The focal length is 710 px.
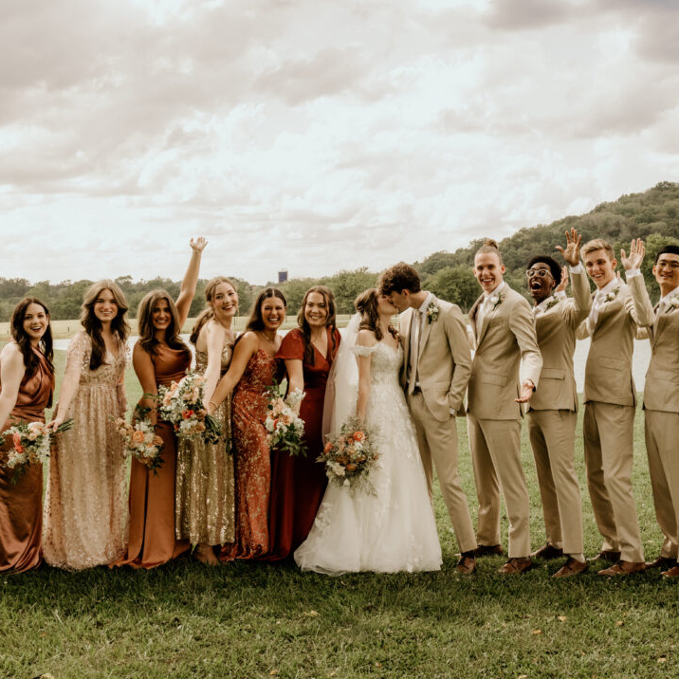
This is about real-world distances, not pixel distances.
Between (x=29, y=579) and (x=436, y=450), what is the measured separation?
3749 millimetres

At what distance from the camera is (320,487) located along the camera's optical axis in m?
6.87

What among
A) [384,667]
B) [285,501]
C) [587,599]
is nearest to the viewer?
[384,667]

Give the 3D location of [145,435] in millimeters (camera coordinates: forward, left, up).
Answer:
(6322, 1730, -859)

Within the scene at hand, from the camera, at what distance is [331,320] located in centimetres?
684

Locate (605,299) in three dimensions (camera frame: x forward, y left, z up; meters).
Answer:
(6.34, -2.39, 0.36)

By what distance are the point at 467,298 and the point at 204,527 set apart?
62.9m

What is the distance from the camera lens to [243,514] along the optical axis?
6.67 m

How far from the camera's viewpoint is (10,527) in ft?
21.4

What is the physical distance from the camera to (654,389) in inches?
241

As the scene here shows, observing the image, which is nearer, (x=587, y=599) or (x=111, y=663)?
(x=111, y=663)

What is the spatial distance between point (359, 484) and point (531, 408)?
1.70 metres

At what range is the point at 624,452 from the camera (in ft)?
20.2

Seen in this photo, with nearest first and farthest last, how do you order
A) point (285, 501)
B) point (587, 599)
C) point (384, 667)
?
1. point (384, 667)
2. point (587, 599)
3. point (285, 501)

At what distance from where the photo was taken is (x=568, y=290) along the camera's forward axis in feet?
40.1

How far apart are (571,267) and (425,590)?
2.98m

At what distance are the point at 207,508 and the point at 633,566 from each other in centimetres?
384

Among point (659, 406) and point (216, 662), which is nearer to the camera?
point (216, 662)

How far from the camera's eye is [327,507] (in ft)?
21.6

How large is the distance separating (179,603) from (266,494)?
4.52 ft

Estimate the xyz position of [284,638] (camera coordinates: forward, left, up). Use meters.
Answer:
(5.02, 0.39, -2.11)

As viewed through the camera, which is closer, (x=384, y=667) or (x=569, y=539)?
(x=384, y=667)

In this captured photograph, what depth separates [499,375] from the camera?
6.36 meters
